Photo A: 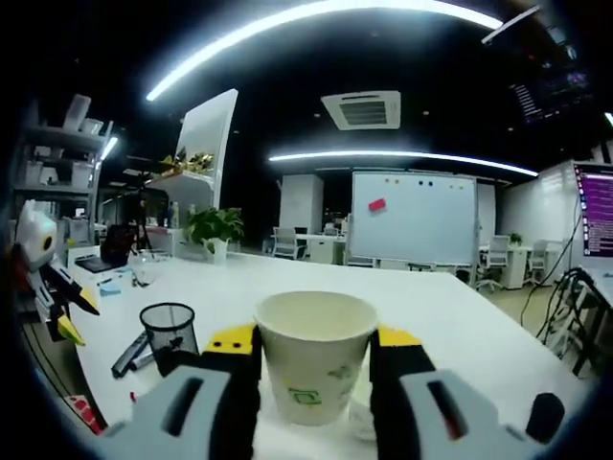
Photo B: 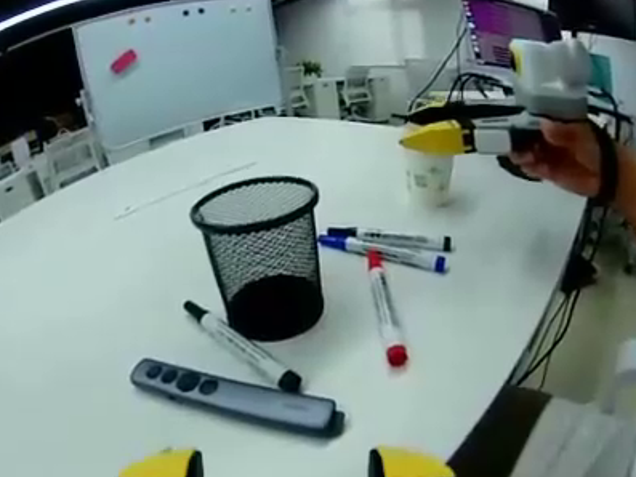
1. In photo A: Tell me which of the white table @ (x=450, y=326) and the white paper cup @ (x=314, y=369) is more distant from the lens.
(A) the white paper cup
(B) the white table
B
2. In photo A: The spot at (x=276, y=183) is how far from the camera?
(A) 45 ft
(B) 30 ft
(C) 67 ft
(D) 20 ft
D
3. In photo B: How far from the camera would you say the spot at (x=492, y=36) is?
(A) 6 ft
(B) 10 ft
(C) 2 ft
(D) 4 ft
C
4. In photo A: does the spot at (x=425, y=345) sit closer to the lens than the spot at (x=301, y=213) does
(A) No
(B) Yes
B
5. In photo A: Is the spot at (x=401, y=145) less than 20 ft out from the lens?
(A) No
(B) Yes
B
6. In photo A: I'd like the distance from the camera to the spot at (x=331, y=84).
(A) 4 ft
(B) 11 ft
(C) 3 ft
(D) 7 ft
D
